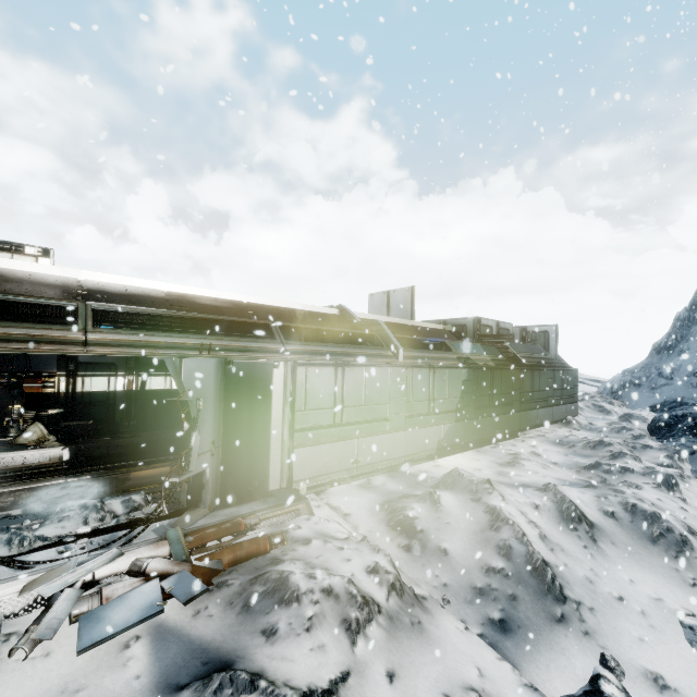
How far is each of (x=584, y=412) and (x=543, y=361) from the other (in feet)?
33.0

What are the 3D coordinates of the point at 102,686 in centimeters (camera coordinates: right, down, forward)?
(-232, 319, 329)

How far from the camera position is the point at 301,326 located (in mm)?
8852

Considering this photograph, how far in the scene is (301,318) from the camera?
10.4 m

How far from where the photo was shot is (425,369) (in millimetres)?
10320

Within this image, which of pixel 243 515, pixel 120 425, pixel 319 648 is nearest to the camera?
pixel 319 648

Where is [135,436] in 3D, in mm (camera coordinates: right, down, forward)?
(-7002, 2883, 11461)

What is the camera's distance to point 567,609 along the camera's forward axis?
5.05 meters

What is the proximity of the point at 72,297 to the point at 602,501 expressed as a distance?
1203 cm

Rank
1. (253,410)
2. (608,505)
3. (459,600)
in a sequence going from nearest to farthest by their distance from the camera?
(459,600) → (253,410) → (608,505)

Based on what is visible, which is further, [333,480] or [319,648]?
[333,480]

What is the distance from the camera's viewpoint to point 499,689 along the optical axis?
392cm

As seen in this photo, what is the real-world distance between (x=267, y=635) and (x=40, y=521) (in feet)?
14.8

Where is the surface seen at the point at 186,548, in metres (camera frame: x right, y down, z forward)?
(-2.34, 2.90, 5.05)

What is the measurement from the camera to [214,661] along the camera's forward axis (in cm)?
350

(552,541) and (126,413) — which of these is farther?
(126,413)

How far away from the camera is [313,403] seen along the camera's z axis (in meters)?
7.72

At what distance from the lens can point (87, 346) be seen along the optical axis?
5438 millimetres

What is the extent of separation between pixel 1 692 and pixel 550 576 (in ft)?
21.9

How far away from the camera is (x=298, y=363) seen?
7484 mm

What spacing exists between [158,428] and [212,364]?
864 cm

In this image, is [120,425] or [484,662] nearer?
[484,662]

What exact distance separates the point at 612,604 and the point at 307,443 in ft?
18.8
